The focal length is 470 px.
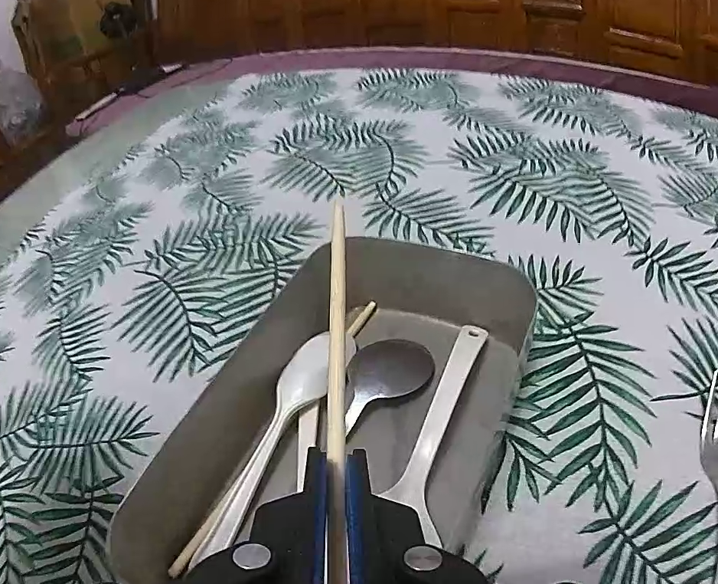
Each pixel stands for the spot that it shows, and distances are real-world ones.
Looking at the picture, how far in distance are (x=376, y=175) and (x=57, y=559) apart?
0.392m

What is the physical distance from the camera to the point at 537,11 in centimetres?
102.7

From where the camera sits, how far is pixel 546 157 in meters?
0.419

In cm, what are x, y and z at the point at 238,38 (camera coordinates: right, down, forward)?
(-42.4, -94.5, 152.2)

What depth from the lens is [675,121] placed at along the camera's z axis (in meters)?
0.474

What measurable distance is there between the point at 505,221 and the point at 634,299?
11.8 centimetres

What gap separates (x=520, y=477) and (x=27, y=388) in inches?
13.71

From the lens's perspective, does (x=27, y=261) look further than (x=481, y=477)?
Yes

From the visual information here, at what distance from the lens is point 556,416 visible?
0.724ft

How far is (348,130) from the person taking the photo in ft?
1.712

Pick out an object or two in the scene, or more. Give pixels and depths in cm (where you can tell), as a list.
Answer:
- pale chopstick (337, 330)
- white spoon (301, 384): 23.4 cm
- metal spoon (389, 369): 25.0 cm
- grey tray (416, 269): 26.0 cm

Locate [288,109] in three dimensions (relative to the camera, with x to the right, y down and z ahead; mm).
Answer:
(-93, -253, 613)

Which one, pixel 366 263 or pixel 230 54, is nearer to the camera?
pixel 366 263

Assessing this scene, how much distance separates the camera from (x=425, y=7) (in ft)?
3.845

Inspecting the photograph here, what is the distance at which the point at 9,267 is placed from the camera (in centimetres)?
45.6

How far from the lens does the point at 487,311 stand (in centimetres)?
25.1

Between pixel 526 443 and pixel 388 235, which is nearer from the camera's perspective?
pixel 526 443

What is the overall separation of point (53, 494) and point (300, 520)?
0.232 meters
